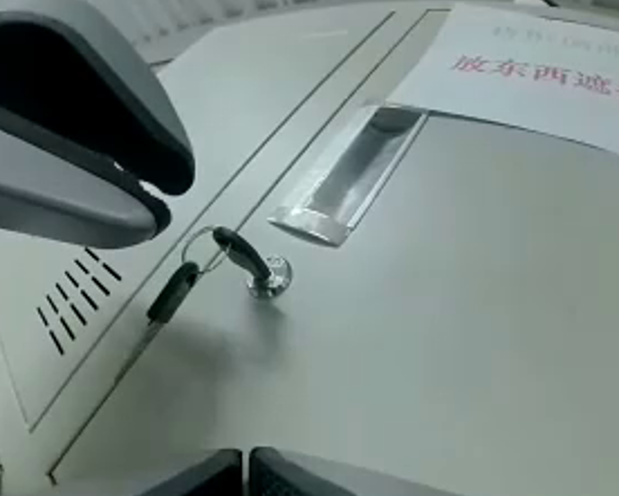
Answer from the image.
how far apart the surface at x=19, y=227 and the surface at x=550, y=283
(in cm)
around 18.1 centimeters
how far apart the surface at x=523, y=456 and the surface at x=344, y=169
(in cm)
around 14.5 centimeters
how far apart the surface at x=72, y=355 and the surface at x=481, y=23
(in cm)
around 36.6 centimeters
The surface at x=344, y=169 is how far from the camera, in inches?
around 7.1 inches
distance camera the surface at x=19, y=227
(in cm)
around 8.2 centimeters
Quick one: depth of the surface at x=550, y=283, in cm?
around 11.5 centimeters
